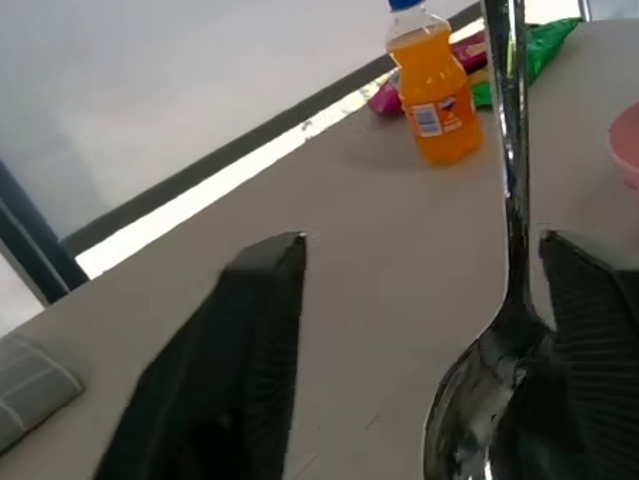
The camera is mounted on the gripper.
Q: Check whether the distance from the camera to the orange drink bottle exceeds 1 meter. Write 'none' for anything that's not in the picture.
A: No
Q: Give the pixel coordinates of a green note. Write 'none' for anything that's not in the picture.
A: none
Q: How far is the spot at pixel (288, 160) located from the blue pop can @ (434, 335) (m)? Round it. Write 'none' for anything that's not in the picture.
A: none
